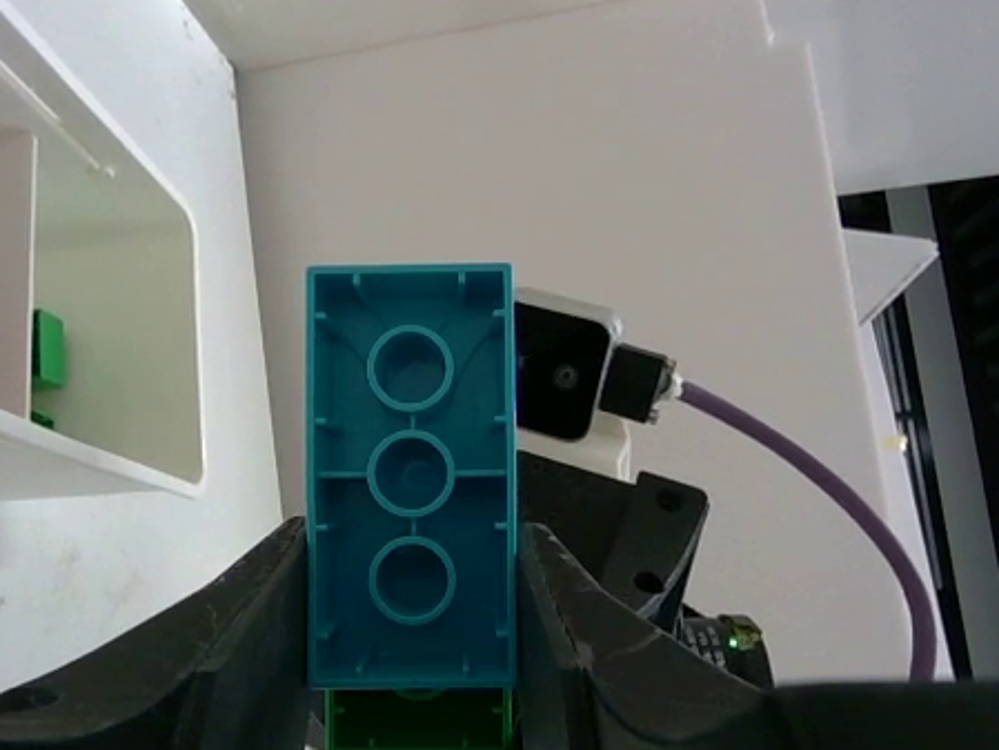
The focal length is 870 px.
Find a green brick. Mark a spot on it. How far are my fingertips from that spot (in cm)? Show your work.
Where the fingertips would meet: pixel (428, 537), depth ≈ 14.9 cm
Green brick: pixel (50, 346), depth ≈ 37.6 cm
Ahead = object depth - fingertip depth = 37.6 - 14.9 = 22.7 cm
Right of the fingertips ≈ -17.3 cm
Down from the fingertips ≈ -5.8 cm
Total distance = sqrt(ahead^2 + right^2 + down^2) = sqrt(22.7^2 + (-17.3)^2 + (-5.8)^2) = 29.1 cm
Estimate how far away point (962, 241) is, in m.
3.475
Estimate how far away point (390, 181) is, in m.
0.842
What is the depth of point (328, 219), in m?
0.846
